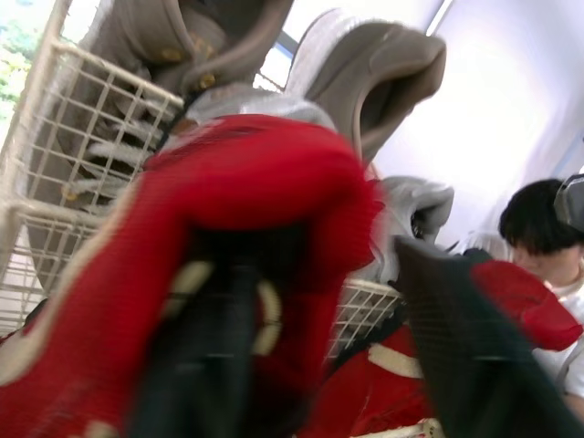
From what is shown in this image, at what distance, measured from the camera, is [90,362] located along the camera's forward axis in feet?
0.20

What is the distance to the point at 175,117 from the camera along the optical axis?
0.571ft

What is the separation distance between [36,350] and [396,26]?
0.24 meters

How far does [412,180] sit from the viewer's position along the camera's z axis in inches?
9.37

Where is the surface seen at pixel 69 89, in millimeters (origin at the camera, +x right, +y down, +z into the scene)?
(-99, -59, 156)

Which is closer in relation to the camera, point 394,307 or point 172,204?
point 172,204

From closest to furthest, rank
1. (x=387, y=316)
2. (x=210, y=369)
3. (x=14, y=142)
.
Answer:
(x=210, y=369), (x=14, y=142), (x=387, y=316)

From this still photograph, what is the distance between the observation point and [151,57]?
163 mm

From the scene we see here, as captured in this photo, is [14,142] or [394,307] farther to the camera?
[394,307]

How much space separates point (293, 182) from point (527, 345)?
0.166ft

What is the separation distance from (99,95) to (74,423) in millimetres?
146

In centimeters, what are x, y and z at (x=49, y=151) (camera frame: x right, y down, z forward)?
(-11.5, -3.3, 16.7)

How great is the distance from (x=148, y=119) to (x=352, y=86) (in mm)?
120

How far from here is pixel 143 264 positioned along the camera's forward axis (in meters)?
0.07

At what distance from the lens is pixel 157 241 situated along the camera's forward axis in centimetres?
6.6

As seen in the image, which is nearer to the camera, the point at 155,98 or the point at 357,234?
the point at 357,234

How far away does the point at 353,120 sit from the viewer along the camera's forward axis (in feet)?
0.72

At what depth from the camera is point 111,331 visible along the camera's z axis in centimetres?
6.1

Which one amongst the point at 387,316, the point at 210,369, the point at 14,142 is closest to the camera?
the point at 210,369

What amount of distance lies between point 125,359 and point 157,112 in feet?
0.46

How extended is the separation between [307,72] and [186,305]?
193 mm

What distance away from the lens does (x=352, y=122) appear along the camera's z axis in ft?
0.73

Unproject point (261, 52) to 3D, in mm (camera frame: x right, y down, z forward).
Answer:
(-17, -92, 192)
